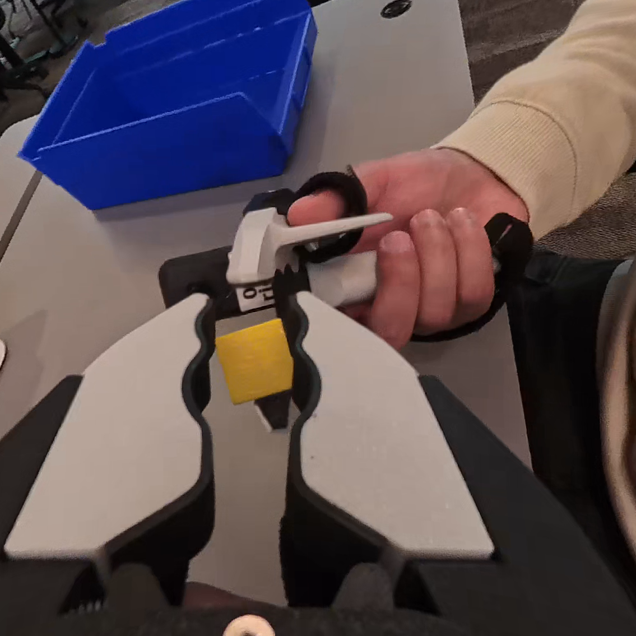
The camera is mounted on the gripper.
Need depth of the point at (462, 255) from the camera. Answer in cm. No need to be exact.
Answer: Approximately 23 centimeters.
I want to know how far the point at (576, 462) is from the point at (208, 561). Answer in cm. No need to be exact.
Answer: It's about 30 centimeters.
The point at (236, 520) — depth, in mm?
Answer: The depth is 295 millimeters.
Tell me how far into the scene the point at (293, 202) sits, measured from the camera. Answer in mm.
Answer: It's about 212 millimeters away.
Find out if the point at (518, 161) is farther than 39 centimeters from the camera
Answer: no
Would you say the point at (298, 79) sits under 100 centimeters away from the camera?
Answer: yes
